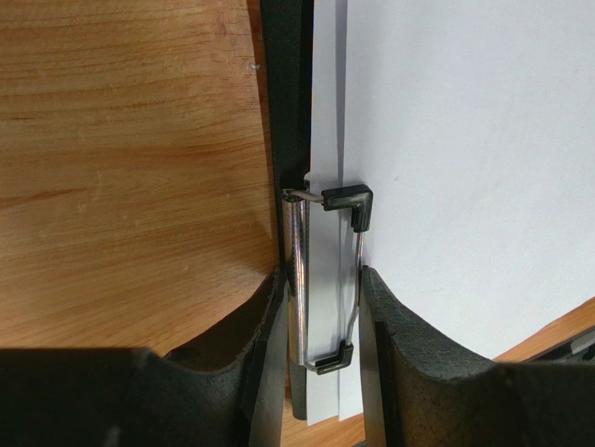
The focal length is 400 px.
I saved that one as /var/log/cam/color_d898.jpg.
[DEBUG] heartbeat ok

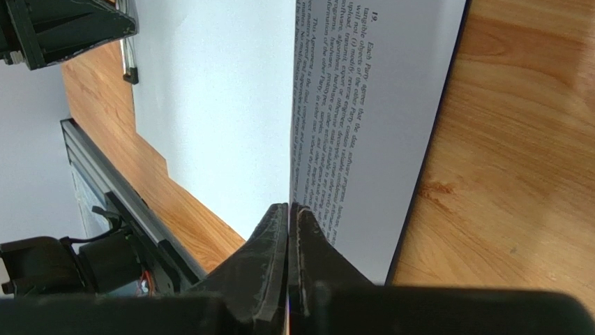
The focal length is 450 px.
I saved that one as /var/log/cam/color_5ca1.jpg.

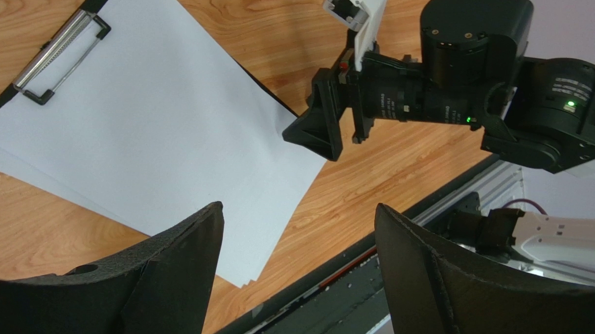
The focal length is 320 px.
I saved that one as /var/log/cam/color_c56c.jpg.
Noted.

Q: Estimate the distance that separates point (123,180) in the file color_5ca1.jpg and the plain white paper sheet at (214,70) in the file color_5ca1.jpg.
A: About 13.4 inches.
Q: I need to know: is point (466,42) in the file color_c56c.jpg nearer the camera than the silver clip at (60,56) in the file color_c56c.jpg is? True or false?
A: true
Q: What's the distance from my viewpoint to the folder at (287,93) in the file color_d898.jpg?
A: Maybe 4.4 inches.
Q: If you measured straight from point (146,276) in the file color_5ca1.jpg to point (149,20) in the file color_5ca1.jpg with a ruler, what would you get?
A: Best guess: 12.4 inches.
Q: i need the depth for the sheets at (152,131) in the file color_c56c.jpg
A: That's 13.1 inches.
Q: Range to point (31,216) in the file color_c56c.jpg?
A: Somewhere near 11.2 inches.
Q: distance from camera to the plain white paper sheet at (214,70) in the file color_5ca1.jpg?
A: Somewhere near 11.3 inches.
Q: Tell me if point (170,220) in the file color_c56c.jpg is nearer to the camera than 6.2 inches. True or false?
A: false
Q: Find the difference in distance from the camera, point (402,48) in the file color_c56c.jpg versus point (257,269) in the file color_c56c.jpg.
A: It's 4.6 inches deeper.
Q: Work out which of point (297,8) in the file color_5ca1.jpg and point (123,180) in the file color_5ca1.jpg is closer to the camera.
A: Point (297,8) in the file color_5ca1.jpg is in front.
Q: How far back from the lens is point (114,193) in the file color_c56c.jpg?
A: Approximately 12.5 inches.
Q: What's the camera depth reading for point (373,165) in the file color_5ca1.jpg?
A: Close to 8.0 inches.
